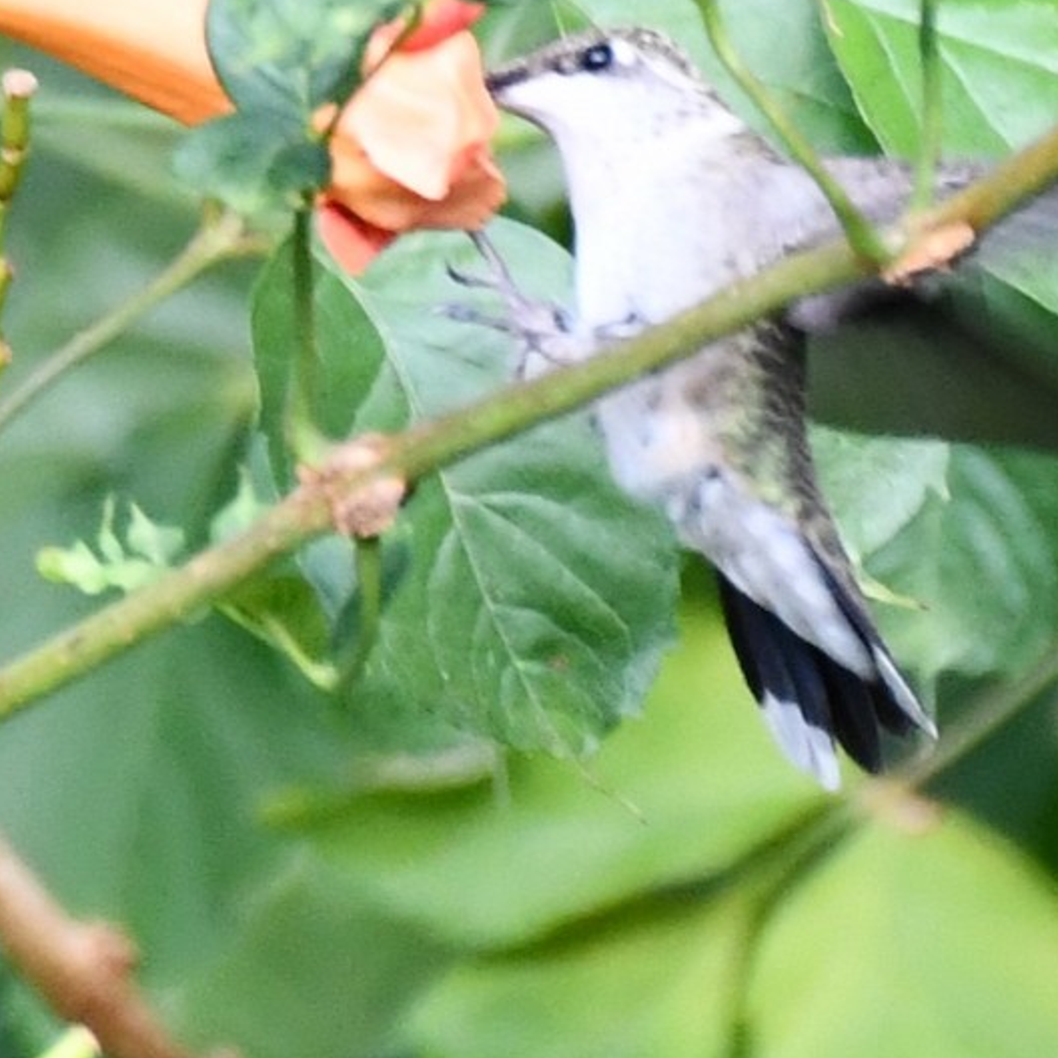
Seen from the camera, the hummingbird @ [766, 373] lies at a depth of 16 inches.
